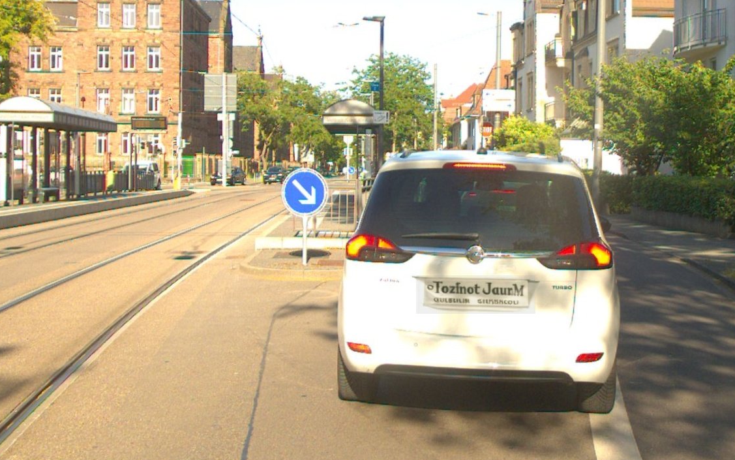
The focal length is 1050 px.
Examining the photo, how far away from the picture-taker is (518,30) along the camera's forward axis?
7408cm

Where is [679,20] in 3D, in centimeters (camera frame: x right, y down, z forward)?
(1202, -766, 3955)

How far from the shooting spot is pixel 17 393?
742 centimetres

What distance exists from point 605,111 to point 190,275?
72.6 ft

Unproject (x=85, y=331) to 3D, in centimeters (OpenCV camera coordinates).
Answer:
(-261, 89, 1003)

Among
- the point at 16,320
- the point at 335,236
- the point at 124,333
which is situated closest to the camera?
the point at 124,333

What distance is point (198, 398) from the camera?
287 inches

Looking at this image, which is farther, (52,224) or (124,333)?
(52,224)

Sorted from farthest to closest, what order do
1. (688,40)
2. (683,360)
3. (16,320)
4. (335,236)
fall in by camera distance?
(688,40)
(335,236)
(16,320)
(683,360)

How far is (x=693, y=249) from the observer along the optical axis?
66.9ft

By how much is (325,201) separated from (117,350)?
639cm

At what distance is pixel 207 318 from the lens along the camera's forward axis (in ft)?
35.7

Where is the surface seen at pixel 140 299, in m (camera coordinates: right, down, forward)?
(-2.62, 0.76, 12.47)

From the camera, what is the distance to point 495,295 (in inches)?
246

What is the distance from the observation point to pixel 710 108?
26681 mm

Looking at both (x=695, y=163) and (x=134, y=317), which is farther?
(x=695, y=163)

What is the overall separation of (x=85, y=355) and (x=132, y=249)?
1080cm

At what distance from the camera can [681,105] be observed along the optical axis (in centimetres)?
2856

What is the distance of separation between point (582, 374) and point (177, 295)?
746cm

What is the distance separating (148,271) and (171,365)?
754cm

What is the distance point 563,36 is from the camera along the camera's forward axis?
214 feet

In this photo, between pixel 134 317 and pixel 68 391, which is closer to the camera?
pixel 68 391

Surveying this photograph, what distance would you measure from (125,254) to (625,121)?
20.6 metres
